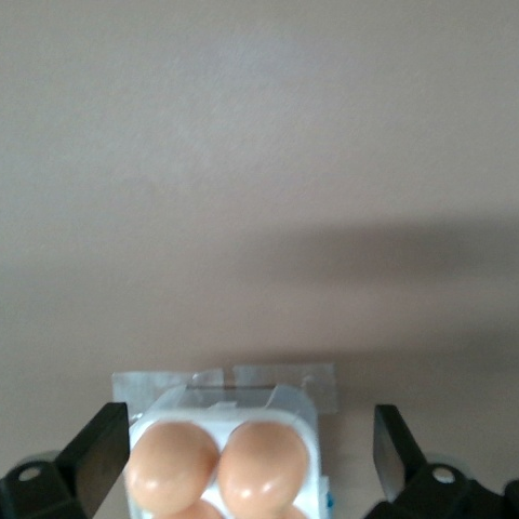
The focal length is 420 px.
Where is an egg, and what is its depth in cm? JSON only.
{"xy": [264, 460], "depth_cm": 18.7}
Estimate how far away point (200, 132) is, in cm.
21.7
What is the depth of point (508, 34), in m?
0.194
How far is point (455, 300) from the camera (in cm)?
21.9
